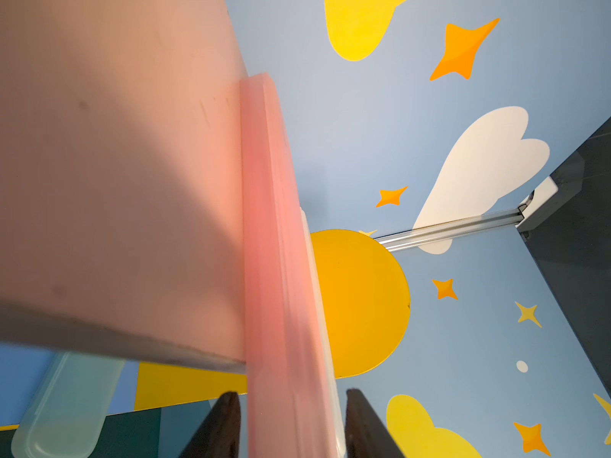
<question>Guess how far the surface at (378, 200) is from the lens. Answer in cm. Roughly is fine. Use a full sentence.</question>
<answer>From where the picture was taken, the surface at (378, 200) is about 55 centimetres away.</answer>
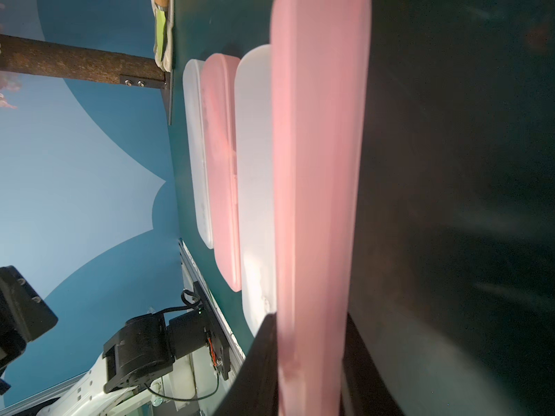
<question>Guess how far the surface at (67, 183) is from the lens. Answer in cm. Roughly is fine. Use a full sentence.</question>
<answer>From where the picture was taken, the surface at (67, 183) is about 57 centimetres away.</answer>
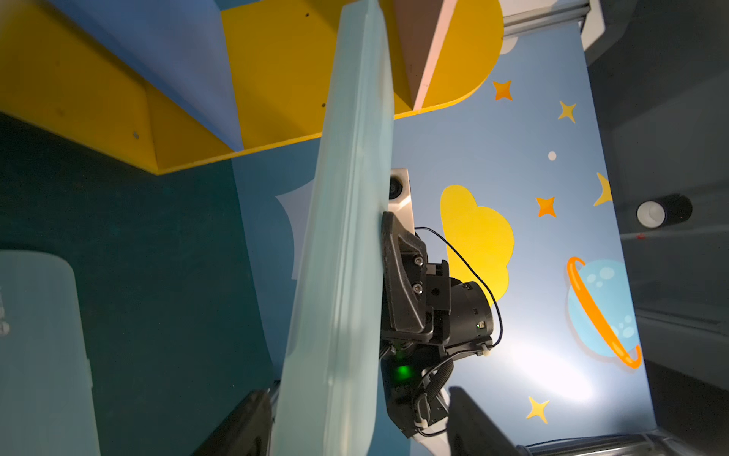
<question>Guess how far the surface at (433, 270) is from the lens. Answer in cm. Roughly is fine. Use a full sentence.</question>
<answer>From where the picture was taken, the surface at (433, 270) is about 20 centimetres away.</answer>
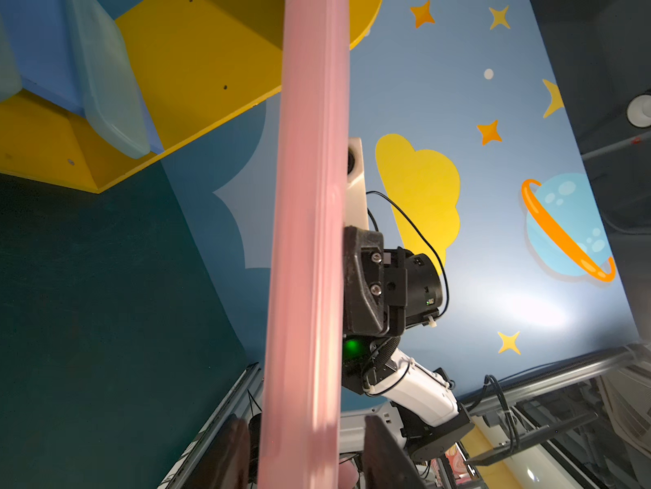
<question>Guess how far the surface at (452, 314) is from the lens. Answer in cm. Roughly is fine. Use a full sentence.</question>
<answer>From where the picture was taken, the surface at (452, 314) is about 74 centimetres away.</answer>
